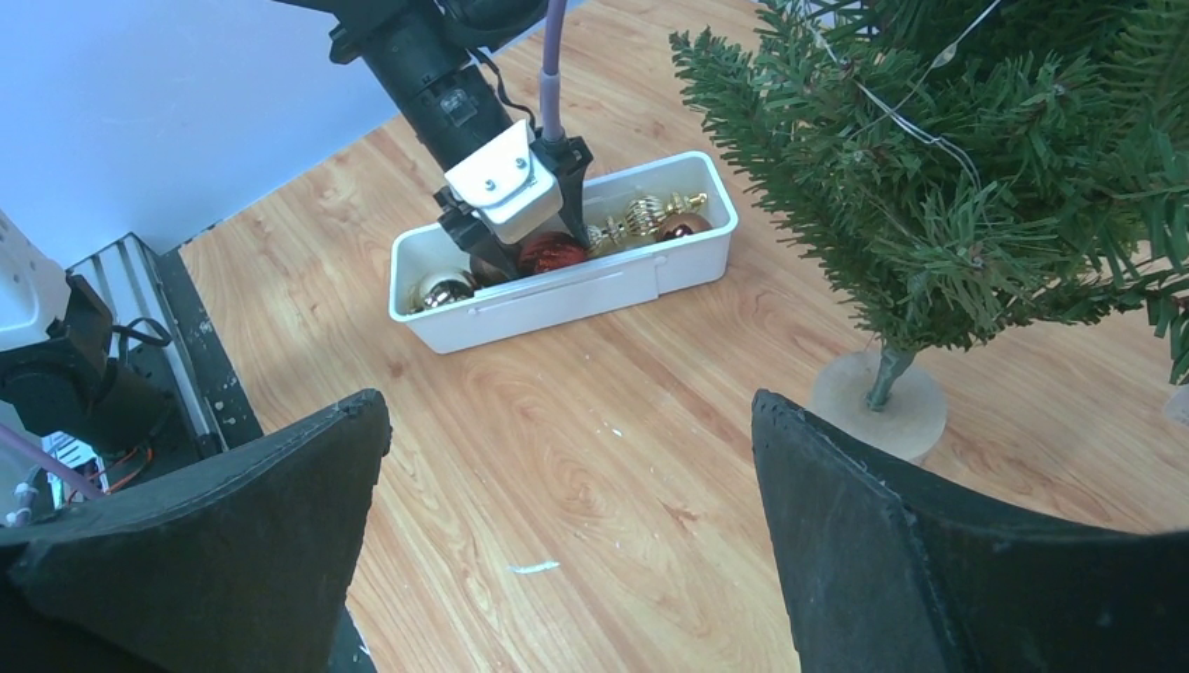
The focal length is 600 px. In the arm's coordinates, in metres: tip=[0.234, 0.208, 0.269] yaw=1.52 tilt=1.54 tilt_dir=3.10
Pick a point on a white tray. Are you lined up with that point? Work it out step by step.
White tray: pixel (617, 281)
Going straight down, the gripper lands at: (661, 629)
Error right in the image: about -0.014 m
Error up in the image: about 0.241 m
Image right, in the arm's axes = (cos(yaw), sin(yaw)) = (cos(1.52), sin(1.52)) = (0.051, 0.999)
Image up, in the arm's axes = (-sin(yaw), cos(yaw)) = (-0.999, 0.051)
Move = error right * image right + error up * image up = -0.014 * (0.051, 0.999) + 0.241 * (-0.999, 0.051) = (-0.241, -0.002) m
Goal = tip + move = (0.234, 0.208) + (-0.241, -0.002) = (-0.007, 0.206) m
Distance to move = sqrt((-0.241)^2 + (-0.002)^2) = 0.241 m
Lined up (within 0.02 m)? 0.241 >= 0.02, so no
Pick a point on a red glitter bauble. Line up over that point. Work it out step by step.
Red glitter bauble: pixel (555, 251)
Going straight down, the gripper lands at: (661, 629)
Error right in the image: about -0.058 m
Error up in the image: about 0.258 m
Image right, in the arm's axes = (cos(yaw), sin(yaw)) = (cos(1.52), sin(1.52)) = (0.051, 0.999)
Image up, in the arm's axes = (-sin(yaw), cos(yaw)) = (-0.999, 0.051)
Move = error right * image right + error up * image up = -0.058 * (0.051, 0.999) + 0.258 * (-0.999, 0.051) = (-0.261, -0.045) m
Goal = tip + move = (0.234, 0.208) + (-0.261, -0.045) = (-0.027, 0.163) m
Distance to move = sqrt((-0.261)^2 + (-0.045)^2) = 0.265 m
Lined up before moving (within 0.02 m)? 0.265 >= 0.02, so no
